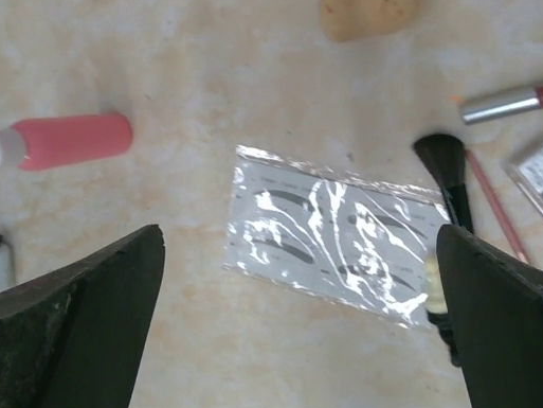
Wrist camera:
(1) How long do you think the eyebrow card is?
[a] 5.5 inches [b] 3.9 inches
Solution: a
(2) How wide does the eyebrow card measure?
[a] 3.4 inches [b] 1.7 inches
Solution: a
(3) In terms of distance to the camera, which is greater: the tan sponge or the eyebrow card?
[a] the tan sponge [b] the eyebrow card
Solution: b
